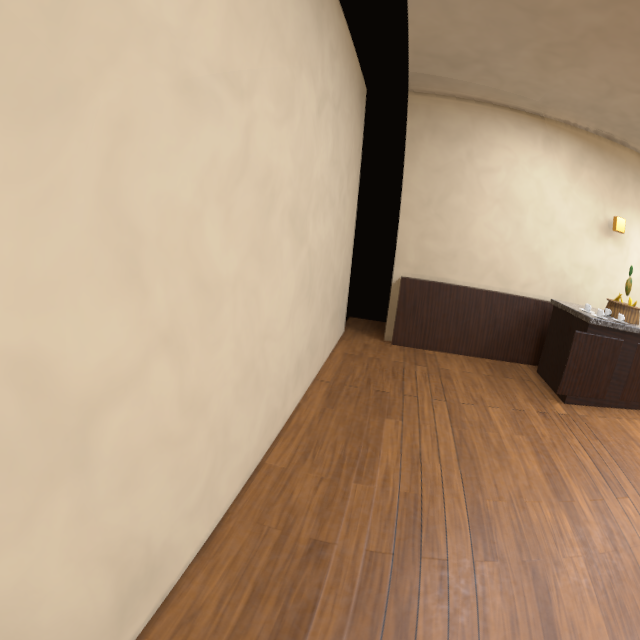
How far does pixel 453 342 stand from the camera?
148.36 inches

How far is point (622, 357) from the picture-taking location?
226.4 centimetres

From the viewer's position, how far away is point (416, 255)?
376.7cm

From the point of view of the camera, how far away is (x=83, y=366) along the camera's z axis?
21.80 inches

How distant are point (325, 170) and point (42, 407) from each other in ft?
7.320

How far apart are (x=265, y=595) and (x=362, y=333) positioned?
3601 millimetres

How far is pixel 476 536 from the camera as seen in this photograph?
122.0cm

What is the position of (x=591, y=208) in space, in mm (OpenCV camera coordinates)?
(3529, -1449, 2987)

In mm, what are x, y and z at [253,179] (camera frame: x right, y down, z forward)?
(-263, -556, 1182)

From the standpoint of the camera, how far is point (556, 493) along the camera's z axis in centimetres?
142.5

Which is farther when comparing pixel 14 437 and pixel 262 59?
pixel 262 59

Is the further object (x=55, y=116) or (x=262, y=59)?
(x=262, y=59)

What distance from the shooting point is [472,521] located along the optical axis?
4.336 feet

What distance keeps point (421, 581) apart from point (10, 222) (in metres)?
1.704

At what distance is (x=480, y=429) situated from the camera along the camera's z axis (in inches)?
85.94

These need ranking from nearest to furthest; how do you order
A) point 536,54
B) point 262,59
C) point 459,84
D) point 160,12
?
point 160,12
point 262,59
point 536,54
point 459,84

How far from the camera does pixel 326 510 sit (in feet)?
4.659

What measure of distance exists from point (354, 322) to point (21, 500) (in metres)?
4.597

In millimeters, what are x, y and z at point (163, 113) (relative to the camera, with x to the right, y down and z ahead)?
(-391, -516, 628)

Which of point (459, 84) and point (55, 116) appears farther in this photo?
point (459, 84)

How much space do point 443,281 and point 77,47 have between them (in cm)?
395.9

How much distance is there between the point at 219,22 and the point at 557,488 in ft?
9.253

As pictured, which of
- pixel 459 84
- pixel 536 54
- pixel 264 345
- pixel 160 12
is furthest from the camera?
pixel 459 84
